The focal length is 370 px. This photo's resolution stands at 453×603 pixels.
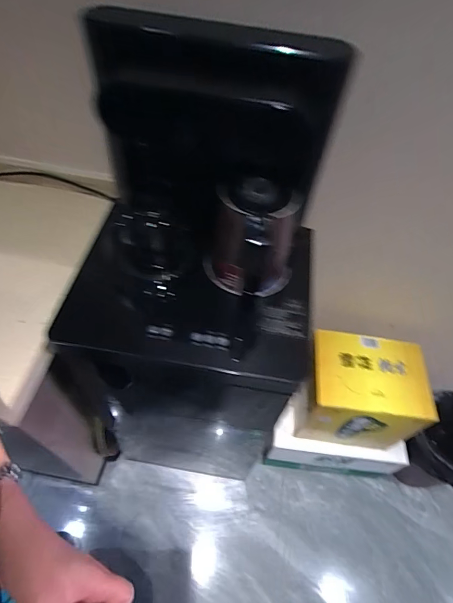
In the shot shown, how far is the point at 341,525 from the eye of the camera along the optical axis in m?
1.162

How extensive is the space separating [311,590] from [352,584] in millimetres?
125

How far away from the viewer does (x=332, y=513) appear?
1181mm

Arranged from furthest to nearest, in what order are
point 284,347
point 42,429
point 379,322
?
point 379,322, point 42,429, point 284,347

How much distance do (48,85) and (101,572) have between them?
711 mm

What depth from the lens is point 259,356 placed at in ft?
1.881

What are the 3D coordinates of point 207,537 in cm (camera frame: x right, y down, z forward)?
(-5.8, 72.8, 112.1)

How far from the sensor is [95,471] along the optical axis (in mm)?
1150

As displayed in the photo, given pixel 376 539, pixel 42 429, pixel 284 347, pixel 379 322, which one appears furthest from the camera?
pixel 376 539

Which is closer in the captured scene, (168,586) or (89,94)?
(89,94)

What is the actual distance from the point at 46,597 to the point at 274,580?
104.0 cm

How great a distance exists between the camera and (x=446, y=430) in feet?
3.719

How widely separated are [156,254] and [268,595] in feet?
3.401

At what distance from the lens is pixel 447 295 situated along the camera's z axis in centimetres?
95.3

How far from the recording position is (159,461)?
4.040 ft

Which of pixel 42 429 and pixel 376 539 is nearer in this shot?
pixel 42 429

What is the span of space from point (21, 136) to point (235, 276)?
547 millimetres

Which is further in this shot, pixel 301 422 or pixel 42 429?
pixel 301 422

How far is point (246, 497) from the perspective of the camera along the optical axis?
1.187m

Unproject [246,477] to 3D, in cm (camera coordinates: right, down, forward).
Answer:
(6.5, 57.1, 117.4)

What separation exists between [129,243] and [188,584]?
99.1 cm

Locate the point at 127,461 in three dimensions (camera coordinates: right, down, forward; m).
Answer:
(-0.331, 0.537, 1.222)

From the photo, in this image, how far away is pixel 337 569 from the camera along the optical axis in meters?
1.092
